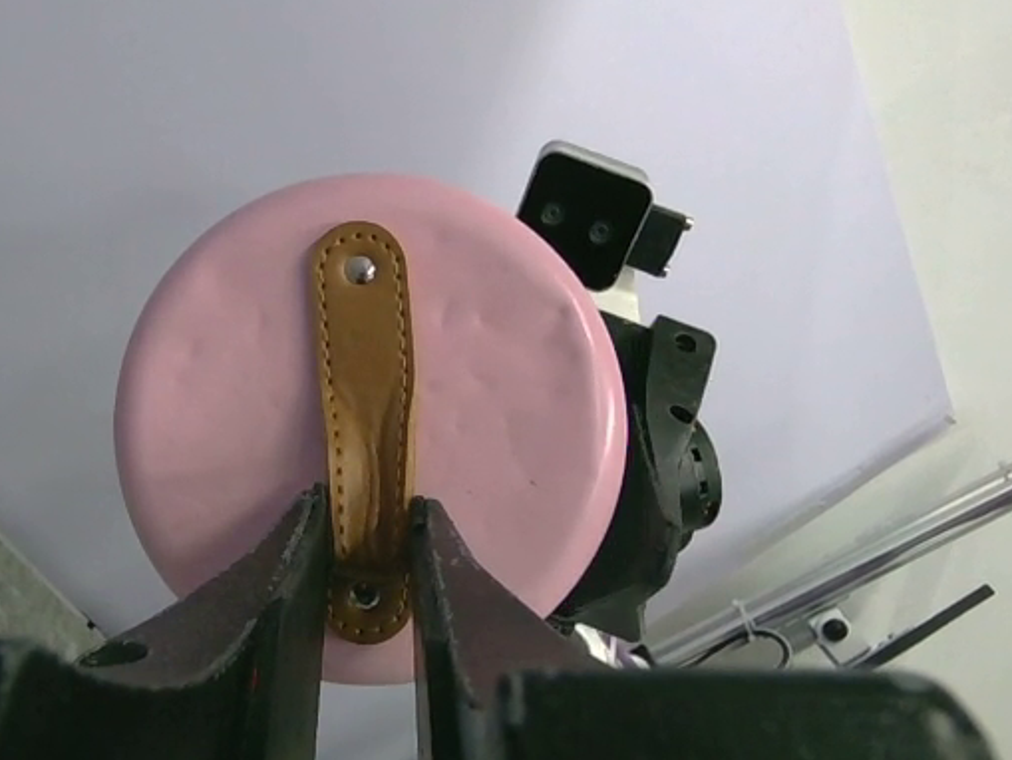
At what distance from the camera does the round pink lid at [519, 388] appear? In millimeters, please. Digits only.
151
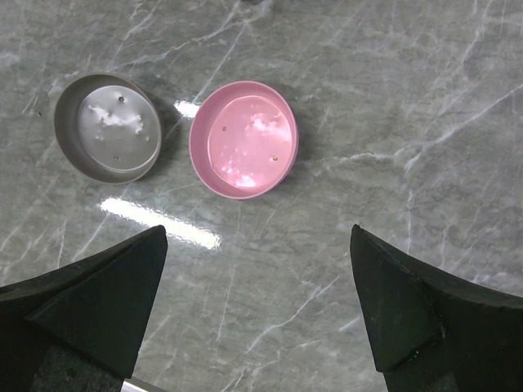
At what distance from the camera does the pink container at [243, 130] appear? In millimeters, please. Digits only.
327
